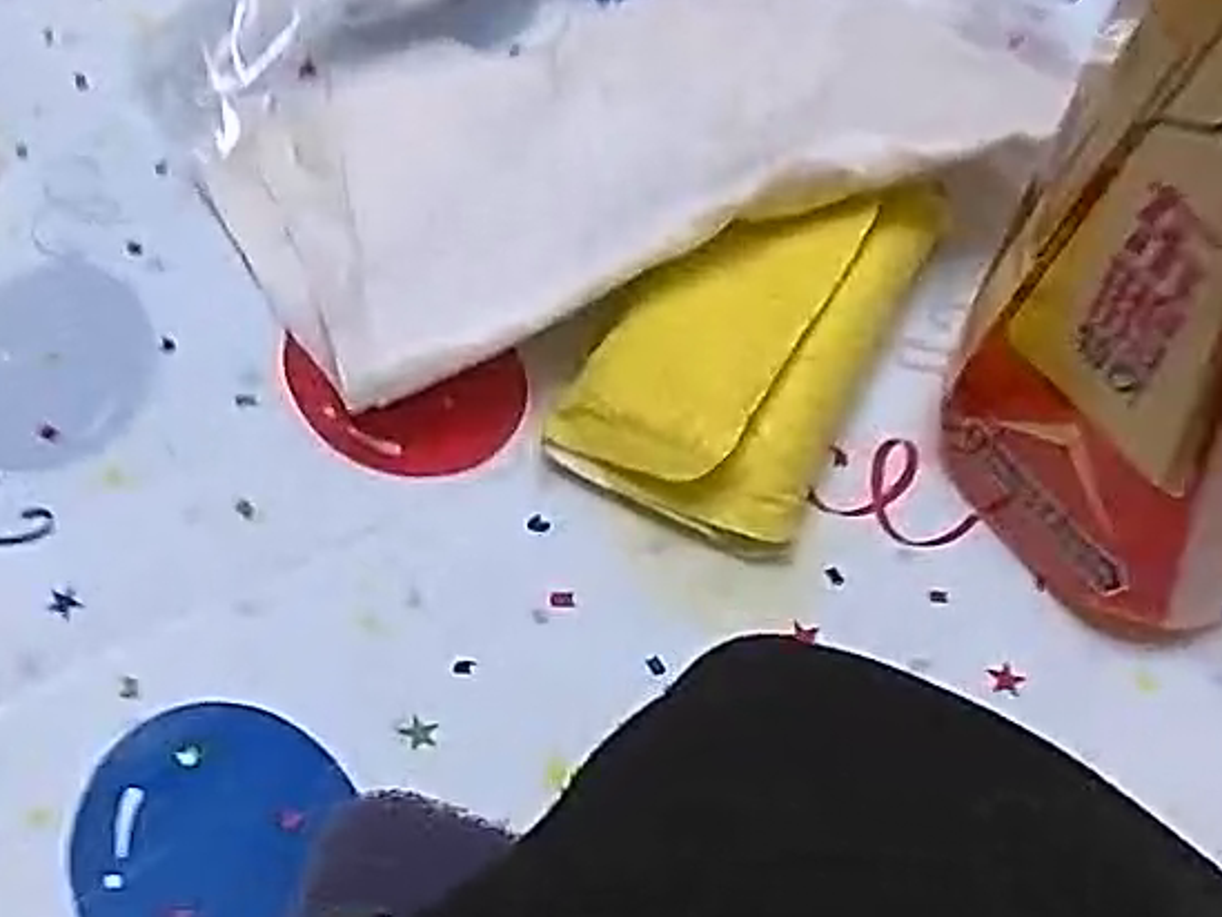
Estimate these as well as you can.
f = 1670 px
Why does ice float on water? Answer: Ice floats because it is less dense than liquid water.
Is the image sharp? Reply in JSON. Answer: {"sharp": false, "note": "soft and somewhat blurry"}
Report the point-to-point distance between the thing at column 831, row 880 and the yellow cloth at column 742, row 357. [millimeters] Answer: About 119 mm
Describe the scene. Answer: A white surface printed with balloons, stars, confetti and curly ribbons holds a folded yellow item, partly covered by something white and clear plastic. On the right is a shiny red and yellow package with printed text. A dark, rounded shape fills part of the bottom edge.
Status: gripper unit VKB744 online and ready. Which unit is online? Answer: The unit online is VKB744.
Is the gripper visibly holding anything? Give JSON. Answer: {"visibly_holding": false}
